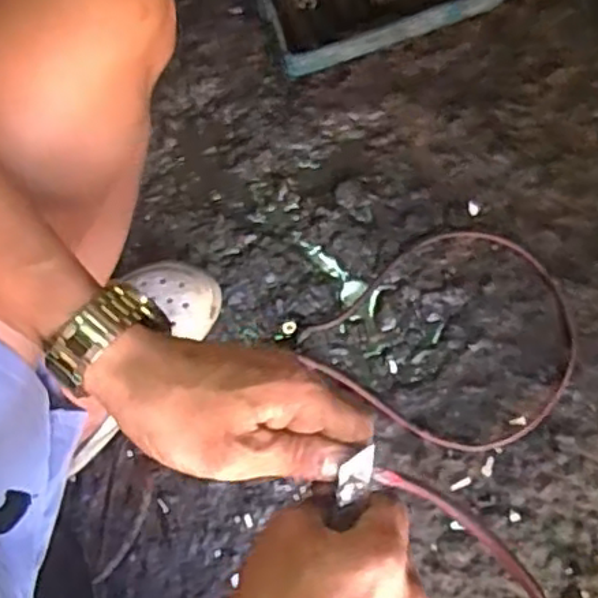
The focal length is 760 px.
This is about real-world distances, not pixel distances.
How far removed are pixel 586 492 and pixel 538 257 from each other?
0.246 metres

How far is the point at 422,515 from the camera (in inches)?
31.12

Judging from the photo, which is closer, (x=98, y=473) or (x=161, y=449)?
(x=161, y=449)

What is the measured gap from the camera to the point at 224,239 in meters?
0.846

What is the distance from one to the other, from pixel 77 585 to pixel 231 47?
2.023 ft

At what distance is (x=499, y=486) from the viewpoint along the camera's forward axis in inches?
31.35

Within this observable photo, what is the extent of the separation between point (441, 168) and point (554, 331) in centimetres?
21.6

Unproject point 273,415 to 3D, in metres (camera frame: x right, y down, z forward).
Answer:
(-0.012, 0.052, 0.355)

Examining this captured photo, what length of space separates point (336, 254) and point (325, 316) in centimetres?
7.0

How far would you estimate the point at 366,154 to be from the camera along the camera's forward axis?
871mm

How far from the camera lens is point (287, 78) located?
0.877 meters

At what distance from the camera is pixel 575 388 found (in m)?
0.811

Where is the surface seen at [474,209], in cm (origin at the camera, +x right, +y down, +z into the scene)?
(19.7, -10.4, 86.2)

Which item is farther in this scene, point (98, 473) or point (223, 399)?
point (98, 473)

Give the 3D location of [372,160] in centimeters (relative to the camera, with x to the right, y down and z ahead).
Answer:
(8.3, -16.3, 87.0)

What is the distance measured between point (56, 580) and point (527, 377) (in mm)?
515

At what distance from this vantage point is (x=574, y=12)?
0.902m

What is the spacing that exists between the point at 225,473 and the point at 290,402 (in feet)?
0.139

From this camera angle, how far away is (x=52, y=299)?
1.145 feet

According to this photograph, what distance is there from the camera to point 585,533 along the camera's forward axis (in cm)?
78.7
